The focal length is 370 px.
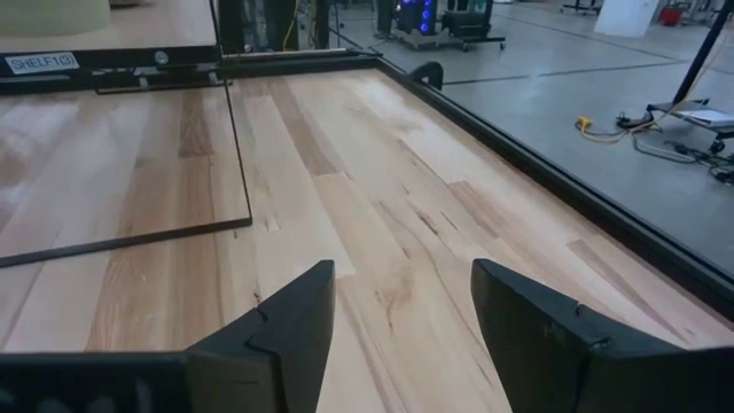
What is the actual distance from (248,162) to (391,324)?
0.850 ft

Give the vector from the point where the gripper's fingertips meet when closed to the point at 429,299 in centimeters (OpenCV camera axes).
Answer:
(3.3, 4.7, 15.5)

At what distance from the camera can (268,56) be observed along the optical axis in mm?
730

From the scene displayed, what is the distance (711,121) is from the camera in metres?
2.443

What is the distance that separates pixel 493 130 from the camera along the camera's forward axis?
1.541 feet

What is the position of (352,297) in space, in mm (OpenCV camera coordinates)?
(-10, 63, 264)

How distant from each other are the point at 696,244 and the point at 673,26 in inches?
216.48

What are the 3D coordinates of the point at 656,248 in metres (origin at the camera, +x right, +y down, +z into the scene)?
(0.238, 0.033, 0.303)

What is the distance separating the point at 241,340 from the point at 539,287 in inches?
2.49

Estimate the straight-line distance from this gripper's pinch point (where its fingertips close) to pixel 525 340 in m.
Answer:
0.041

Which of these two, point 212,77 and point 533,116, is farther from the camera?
point 533,116

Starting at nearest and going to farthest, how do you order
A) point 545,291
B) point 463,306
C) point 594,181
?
point 545,291 → point 463,306 → point 594,181

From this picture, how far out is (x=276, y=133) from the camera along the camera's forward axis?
480 millimetres

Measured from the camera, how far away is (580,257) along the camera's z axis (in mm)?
306

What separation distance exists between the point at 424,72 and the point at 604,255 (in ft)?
1.445

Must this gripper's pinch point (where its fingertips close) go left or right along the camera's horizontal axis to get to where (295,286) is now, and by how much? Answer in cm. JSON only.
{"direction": "left", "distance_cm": 2.7}

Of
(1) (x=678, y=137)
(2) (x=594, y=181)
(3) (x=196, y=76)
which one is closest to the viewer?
(3) (x=196, y=76)

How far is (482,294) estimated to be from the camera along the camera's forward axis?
0.317ft

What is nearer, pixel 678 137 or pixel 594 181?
pixel 594 181

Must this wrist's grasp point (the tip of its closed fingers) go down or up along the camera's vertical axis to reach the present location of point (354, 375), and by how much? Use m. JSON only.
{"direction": "down", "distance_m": 0.079}

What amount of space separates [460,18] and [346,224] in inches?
180.31

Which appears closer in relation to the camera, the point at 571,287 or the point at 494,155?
the point at 571,287

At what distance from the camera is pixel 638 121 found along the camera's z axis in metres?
2.783

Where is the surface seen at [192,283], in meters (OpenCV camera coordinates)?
(-0.127, 0.055, 0.269)

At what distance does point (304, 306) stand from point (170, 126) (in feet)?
1.627

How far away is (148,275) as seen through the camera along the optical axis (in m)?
0.273

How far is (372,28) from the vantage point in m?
4.943
